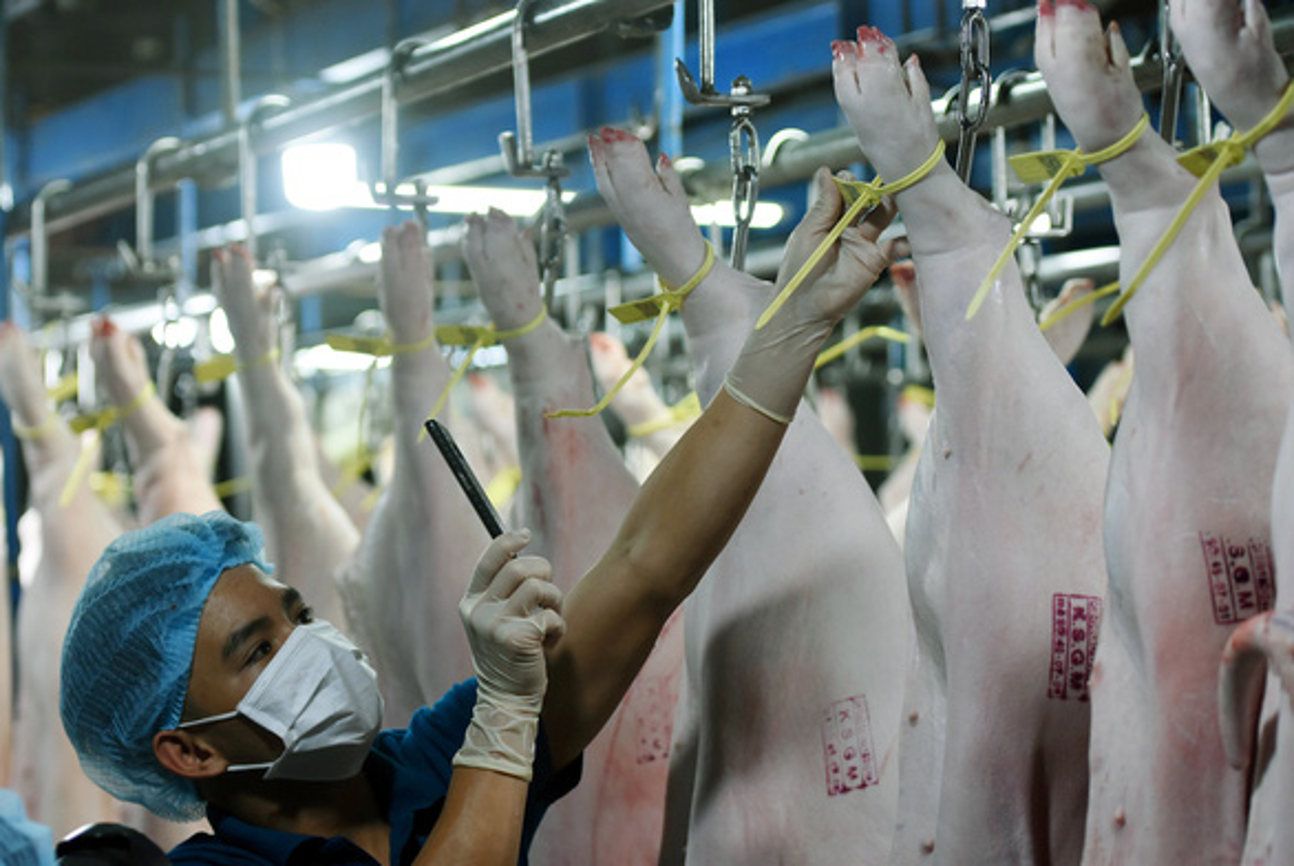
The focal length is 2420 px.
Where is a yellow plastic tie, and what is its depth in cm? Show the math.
Position in the image: (1054, 175)
Edge pixels: (966, 319), (1142, 115)
Span in the image = sqrt((1142 - 966)^2 + (319 - 115)^2) = 269 px
True span ≈ 19.7 cm
Distance from the camera = focal length * true span / span in the image = 2420 * 19.7 / 269 = 177.2 cm
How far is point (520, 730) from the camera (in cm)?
197.3
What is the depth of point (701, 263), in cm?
206.8
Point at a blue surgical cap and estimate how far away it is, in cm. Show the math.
Position in the image: (144, 650)
Edge pixels: (109, 791), (182, 515)
Span in the image = sqrt((182 - 109)^2 + (791 - 515)^2) = 285 px
True span ≈ 24.3 cm
Distance from the camera = focal length * true span / span in the image = 2420 * 24.3 / 285 = 206.3 cm
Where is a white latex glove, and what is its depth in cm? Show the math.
Position in the image: (809, 303)
Edge pixels: (756, 409), (884, 199)
Span in the image = sqrt((884 - 756)^2 + (409 - 199)^2) = 246 px
True span ≈ 19.5 cm
Distance from the camera = focal length * true span / span in the image = 2420 * 19.5 / 246 = 191.8 cm
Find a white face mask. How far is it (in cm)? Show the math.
Position in the image: (314, 708)
Edge pixels: (297, 778), (332, 626)
Span in the image = sqrt((332 - 297)^2 + (778 - 626)^2) = 156 px
True span ≈ 13.2 cm
Distance from the camera = focal length * true span / span in the image = 2420 * 13.2 / 156 = 204.8 cm
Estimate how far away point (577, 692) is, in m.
2.08
